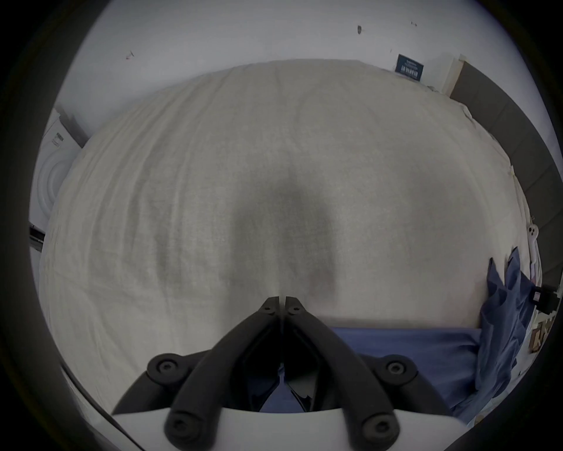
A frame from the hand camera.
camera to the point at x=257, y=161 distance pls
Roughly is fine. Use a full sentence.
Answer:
From the viewpoint of this photo, the point at x=257, y=161 is 7 in away.
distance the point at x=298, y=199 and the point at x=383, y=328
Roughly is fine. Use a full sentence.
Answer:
A straight line from the point at x=298, y=199 to the point at x=383, y=328 would be 5 in long.
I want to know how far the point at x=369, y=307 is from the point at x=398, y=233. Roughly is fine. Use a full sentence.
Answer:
The point at x=369, y=307 and the point at x=398, y=233 sit about 3 in from each other.
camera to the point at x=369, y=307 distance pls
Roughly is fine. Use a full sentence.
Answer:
The point at x=369, y=307 has a depth from the camera of 4 in.
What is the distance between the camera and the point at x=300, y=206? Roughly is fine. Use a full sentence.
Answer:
The image puts the point at x=300, y=206 at a depth of 6 in.
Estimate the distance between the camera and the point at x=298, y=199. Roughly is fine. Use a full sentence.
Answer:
The estimated depth of the point at x=298, y=199 from the camera is 6 in.
